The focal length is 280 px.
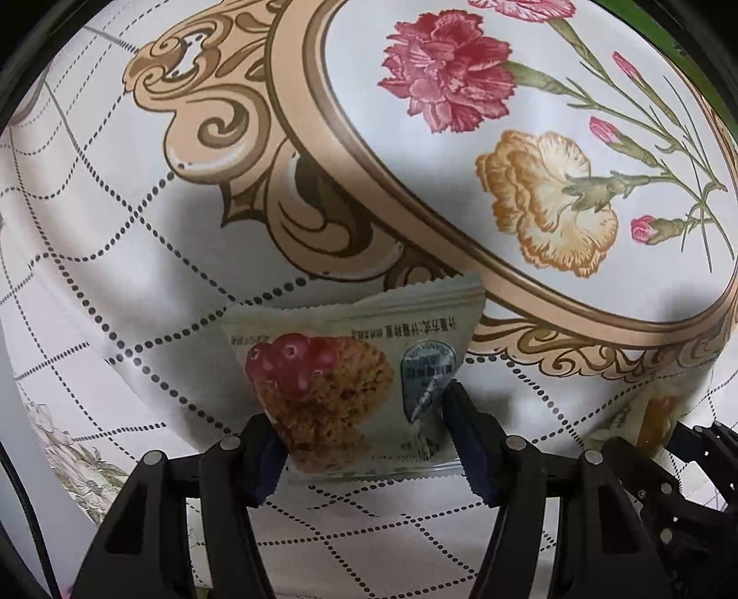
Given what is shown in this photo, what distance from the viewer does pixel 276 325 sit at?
0.253 ft

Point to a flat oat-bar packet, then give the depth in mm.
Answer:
(350,382), 80 mm

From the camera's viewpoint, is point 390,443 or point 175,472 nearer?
point 175,472

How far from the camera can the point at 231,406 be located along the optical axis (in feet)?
0.315

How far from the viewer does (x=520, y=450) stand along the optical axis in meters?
0.062

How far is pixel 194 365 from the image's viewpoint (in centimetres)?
9.2

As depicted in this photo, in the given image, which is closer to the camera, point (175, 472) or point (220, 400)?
point (175, 472)

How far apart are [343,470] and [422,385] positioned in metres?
0.042

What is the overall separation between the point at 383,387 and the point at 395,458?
0.030 metres

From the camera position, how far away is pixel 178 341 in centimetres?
9.0

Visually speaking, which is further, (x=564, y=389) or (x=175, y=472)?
(x=564, y=389)

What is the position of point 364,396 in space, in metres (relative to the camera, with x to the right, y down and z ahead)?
(-0.002, 0.025, 0.082)

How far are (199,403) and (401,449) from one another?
0.081m

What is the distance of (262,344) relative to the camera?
7.6 centimetres

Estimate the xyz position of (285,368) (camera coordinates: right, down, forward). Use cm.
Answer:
(-2.5, 1.7, 7.7)

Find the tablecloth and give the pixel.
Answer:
(115, 230)

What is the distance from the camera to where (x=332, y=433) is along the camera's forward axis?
0.277ft

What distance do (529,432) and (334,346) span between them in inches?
3.71

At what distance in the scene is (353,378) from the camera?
3.14 inches
